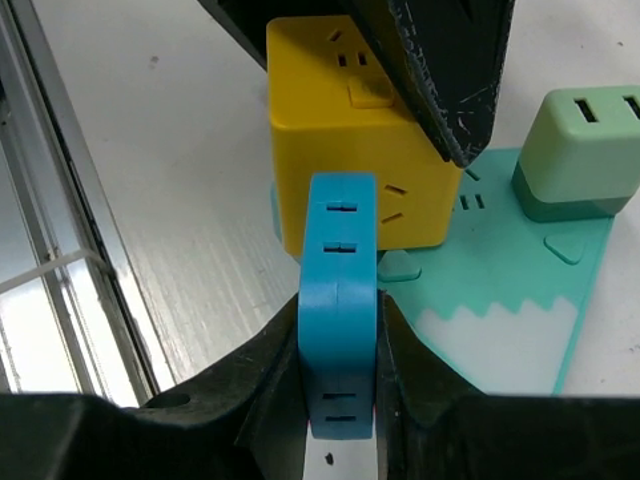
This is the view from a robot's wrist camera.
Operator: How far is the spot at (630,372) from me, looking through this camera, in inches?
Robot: The camera is 8.3 in from the spot at (630,372).
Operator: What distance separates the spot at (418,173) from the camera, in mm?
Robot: About 158 mm.
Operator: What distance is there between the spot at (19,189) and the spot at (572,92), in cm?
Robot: Best guess: 23.6 cm.
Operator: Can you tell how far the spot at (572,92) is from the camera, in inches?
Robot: Estimated at 6.7 in.
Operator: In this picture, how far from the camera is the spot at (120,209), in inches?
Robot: It's about 9.6 in away.
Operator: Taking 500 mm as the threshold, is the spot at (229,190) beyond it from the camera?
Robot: no
